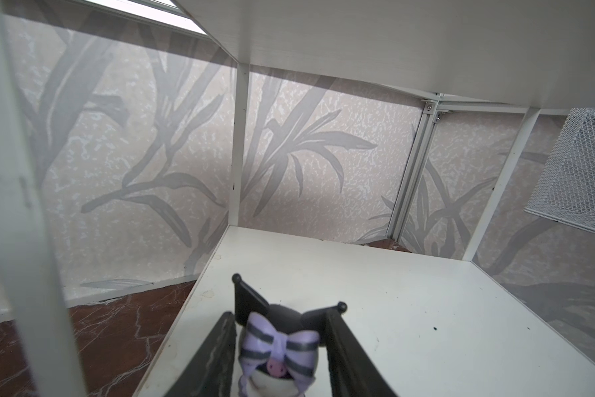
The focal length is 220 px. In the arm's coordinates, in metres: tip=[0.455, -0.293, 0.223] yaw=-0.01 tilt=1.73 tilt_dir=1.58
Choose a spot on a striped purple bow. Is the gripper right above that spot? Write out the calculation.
Striped purple bow: at (278, 346)
Where the gripper would land: (278, 325)
Offset right in the image: about 0.000 m
Offset up in the image: about -0.009 m
Image right, in the arm's axes = (cos(yaw), sin(yaw)) = (cos(-0.01), sin(-0.01)) = (1.000, -0.010)
Image up, in the arm's axes = (-sin(yaw), cos(yaw)) = (0.010, 1.000)
Move = offset right * image right + offset up * image up = 0.000 * (1.000, -0.010) + (-0.009) * (0.010, 1.000) = (0.000, -0.009) m
Target = tip + move = (0.455, -0.293) + (0.000, -0.009) = (0.455, -0.302) m
Distance to move = sqrt(0.000^2 + (-0.009)^2) = 0.009 m
Lined up (within 0.02 m)? 0.009 < 0.02, so yes
